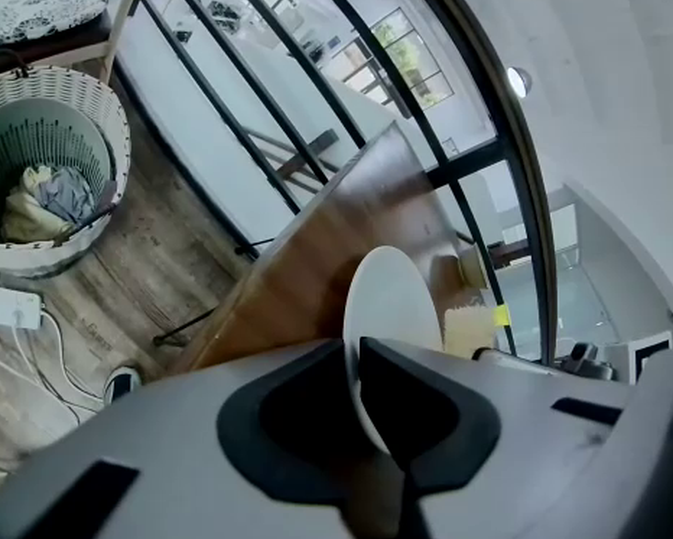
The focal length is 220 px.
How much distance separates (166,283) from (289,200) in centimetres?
52.1

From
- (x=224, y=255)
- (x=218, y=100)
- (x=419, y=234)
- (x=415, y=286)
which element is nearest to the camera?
(x=415, y=286)

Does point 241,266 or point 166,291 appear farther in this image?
point 241,266

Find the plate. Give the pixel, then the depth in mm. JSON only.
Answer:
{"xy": [387, 298], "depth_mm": 157}

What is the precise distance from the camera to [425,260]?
0.28m

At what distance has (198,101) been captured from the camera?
57.8 centimetres

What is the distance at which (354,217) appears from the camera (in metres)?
0.17

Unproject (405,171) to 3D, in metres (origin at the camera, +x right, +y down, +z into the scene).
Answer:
(0.116, -0.165, 0.334)

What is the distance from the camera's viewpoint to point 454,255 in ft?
1.48

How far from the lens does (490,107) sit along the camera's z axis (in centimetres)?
36.0

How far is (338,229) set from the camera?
0.502ft

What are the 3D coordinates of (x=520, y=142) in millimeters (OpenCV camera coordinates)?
(459, -302, 377)

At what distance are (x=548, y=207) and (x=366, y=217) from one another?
0.66 metres

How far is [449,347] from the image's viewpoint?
173 mm

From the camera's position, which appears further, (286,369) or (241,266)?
(241,266)

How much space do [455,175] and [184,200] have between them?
3.095ft

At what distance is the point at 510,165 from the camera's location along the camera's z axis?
0.44 meters

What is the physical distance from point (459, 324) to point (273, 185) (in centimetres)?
76.2
